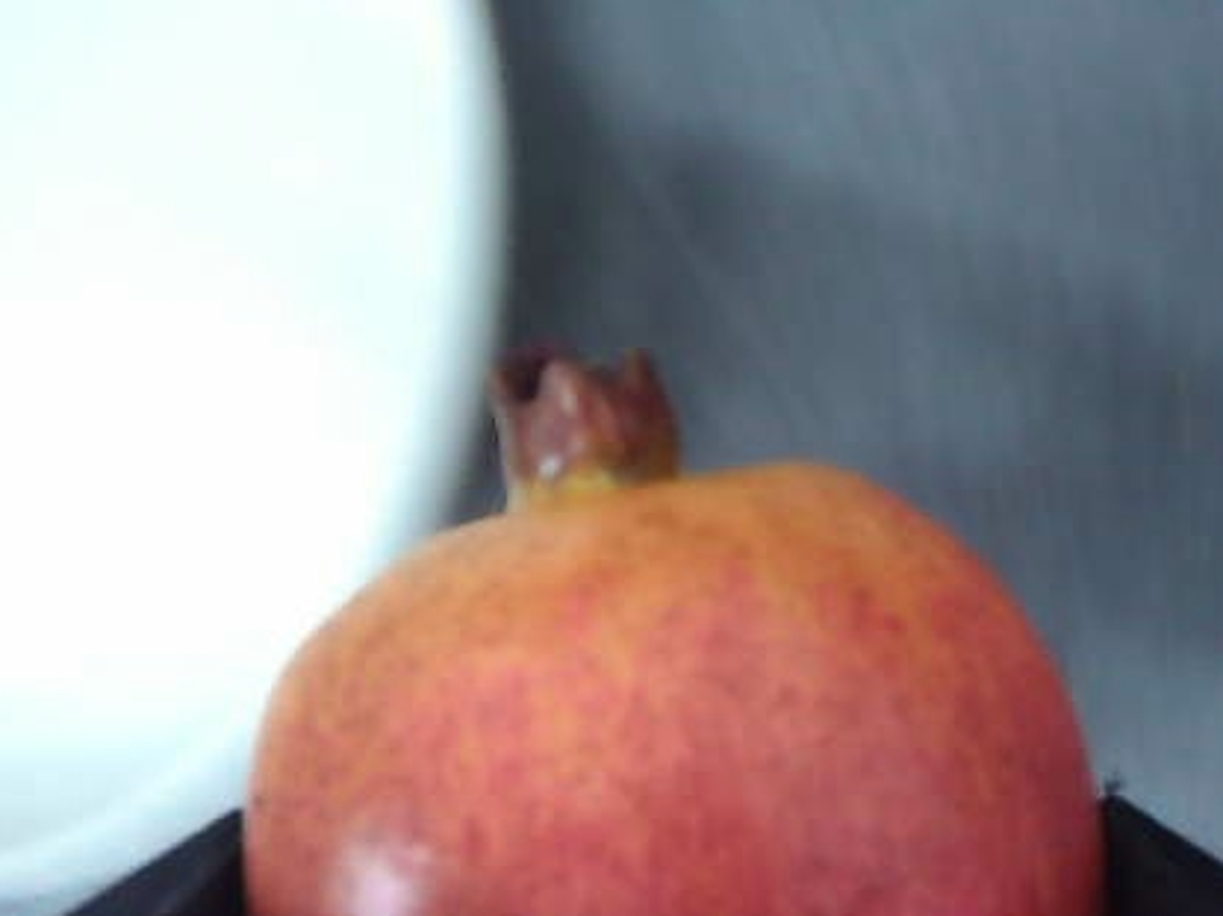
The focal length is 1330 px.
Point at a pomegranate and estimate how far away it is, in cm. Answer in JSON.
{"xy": [679, 846], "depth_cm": 8.6}
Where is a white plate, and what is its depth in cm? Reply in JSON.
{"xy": [63, 331], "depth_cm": 20.0}
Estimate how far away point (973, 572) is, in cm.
10.5
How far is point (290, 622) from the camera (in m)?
0.190
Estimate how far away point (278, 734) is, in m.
0.104
